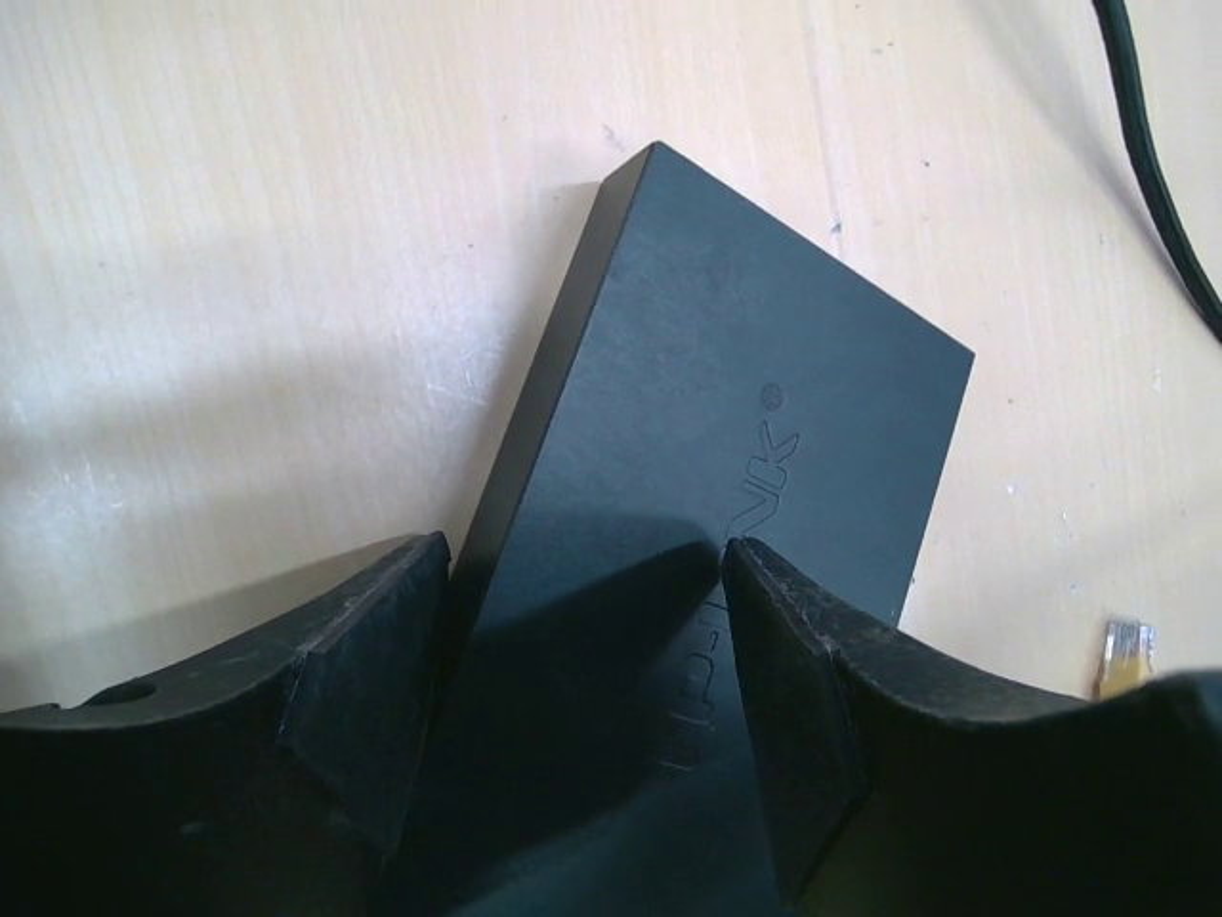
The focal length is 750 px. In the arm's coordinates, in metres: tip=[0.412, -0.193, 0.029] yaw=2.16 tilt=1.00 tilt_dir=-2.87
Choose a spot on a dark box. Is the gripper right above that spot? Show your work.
Dark box: at (728, 386)
Spot straight below the gripper: (587, 550)
Gap right in the picture: about 0.024 m
Gap up in the picture: about 0.032 m
Picture right, in the arm's axes = (cos(yaw), sin(yaw)) = (cos(2.16), sin(2.16)) = (-0.556, 0.831)
Picture up, in the arm's axes = (-sin(yaw), cos(yaw)) = (-0.831, -0.556)
Move = gap right * picture right + gap up * picture up = 0.024 * (-0.556, 0.831) + 0.032 * (-0.831, -0.556) = (-0.040, 0.002) m
Target = tip + move = (0.412, -0.193) + (-0.040, 0.002) = (0.372, -0.191) m
Distance to move = sqrt((-0.040)^2 + 0.002^2) = 0.040 m
Lined up (within 0.02 m)? 0.040 >= 0.02, so no
